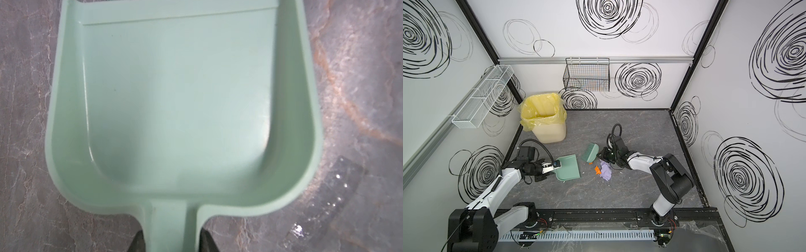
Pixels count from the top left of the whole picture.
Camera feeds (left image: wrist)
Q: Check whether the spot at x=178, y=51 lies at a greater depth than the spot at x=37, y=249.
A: No
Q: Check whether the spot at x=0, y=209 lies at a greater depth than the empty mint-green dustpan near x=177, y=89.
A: Yes
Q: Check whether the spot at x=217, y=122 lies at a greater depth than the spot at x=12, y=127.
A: No
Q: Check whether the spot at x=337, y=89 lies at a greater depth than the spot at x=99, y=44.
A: Yes
